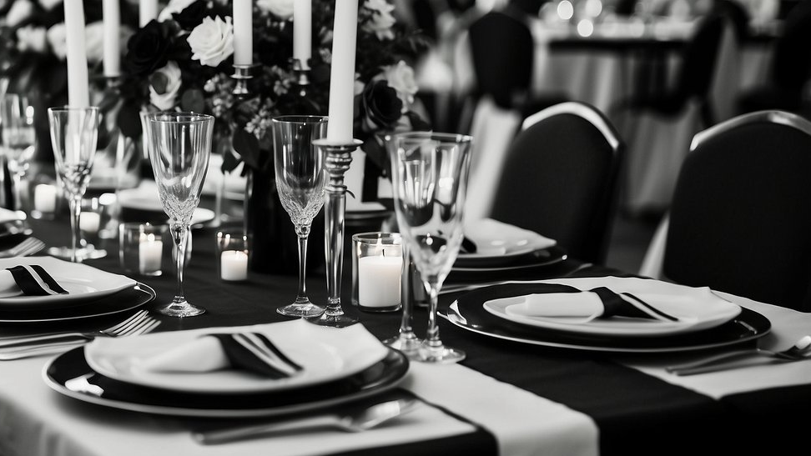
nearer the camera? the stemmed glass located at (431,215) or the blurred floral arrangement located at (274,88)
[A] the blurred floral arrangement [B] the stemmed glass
[B]
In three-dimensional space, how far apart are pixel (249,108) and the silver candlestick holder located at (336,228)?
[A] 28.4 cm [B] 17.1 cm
[A]
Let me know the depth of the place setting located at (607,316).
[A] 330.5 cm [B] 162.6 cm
[B]
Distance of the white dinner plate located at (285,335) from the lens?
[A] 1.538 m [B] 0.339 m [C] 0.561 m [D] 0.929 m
[A]
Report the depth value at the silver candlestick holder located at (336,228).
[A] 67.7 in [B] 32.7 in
[A]
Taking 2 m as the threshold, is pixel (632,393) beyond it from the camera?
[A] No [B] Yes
[A]
